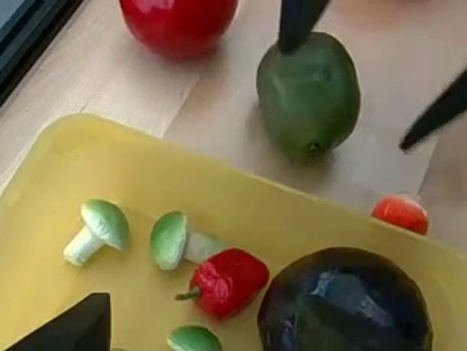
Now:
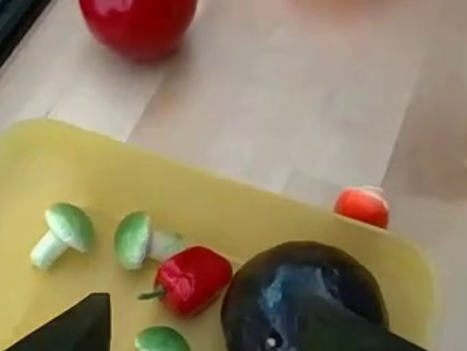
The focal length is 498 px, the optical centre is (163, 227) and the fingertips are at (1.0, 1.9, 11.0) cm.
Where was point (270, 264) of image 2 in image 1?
[309, 269]
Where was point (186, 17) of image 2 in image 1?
[226, 17]
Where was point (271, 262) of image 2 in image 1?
[310, 267]
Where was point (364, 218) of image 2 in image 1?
[404, 225]
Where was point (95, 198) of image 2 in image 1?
[132, 196]
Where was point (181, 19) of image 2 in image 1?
[221, 18]
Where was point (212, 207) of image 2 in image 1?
[250, 210]
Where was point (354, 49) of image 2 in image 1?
[392, 55]
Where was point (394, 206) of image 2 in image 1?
[433, 213]
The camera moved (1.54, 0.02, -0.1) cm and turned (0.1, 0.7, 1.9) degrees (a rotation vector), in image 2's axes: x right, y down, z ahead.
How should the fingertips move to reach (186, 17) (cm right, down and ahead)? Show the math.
Match in image 1: (226, 17)
Lens distortion: small
Without the rotation = (226, 17) rotated by (-0.1, -0.7, -1.9) degrees = (213, 16)
Disparity in x = 213 − 186 = 27 px
Pixels from centre = 213 − 163 = 50 px
Depth = (focal length × move right − pixels from centre × move ahead) ÷ disparity = (498 × 1.54 − 50 × (-0.1)) ÷ 27 = (766.92 − (-5)) ÷ 27 = 771.92 ÷ 27 = 28.6 cm
Right of the camera = (x − centre x) × depth ÷ focal length = (186 − 163) × 28.6 ÷ 498 = 1.3 cm
Down from the camera = (y − centre y) × depth ÷ focal length = (17 − 227) × 28.6 ÷ 498 = -12.1 cm
Offset = (right, down, depth) − fingertips = (1.3, -12.1, 28.6) − (1.0, 1.9, 11.0) = (0.3, -14.0, 17.6) cm
Between the fingers? no
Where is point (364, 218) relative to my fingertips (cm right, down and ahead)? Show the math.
Match in image 1: (404, 225)
Lens distortion: small
Without the rotation = (404, 225) rotated by (-0.1, -0.7, -1.9) degrees = (396, 218)
Disparity in x = 396 − 364 = 32 px
Pixels from centre = 396 − 163 = 233 px
Depth = (focal length × move right − pixels from centre × move ahead) ÷ disparity = (498 × 1.54 − 233 × (-0.1)) ÷ 32 = (766.92 − (-23.3)) ÷ 32 = 790.22 ÷ 32 = 24.7 cm
Right of the camera = (x − centre x) × depth ÷ focal length = (364 − 163) × 24.7 ÷ 498 = 10.0 cm
Down from the camera = (y − centre y) × depth ÷ focal length = (218 − 227) × 24.7 ÷ 498 = -0.4 cm
Offset = (right, down, depth) − fingertips = (10.0, -0.4, 24.7) − (1.0, 1.9, 11.0) = (9.0, -2.3, 13.7) cm
Between the fingers? no
